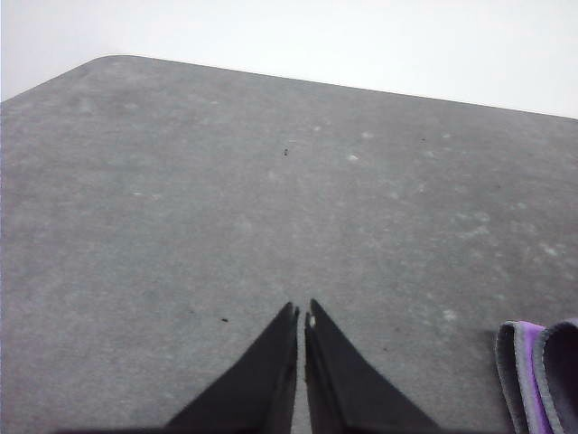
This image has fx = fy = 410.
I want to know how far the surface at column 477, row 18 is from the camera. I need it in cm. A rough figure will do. It's about 63cm away.
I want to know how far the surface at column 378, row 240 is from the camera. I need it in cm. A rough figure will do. It's about 35cm away.
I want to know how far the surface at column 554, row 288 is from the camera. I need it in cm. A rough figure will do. It's about 32cm away.
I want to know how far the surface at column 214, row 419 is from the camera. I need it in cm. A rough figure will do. It's about 7cm away.
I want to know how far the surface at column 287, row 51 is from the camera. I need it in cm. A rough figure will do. It's about 68cm away.
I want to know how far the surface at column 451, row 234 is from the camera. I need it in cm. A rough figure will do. It's about 37cm away.
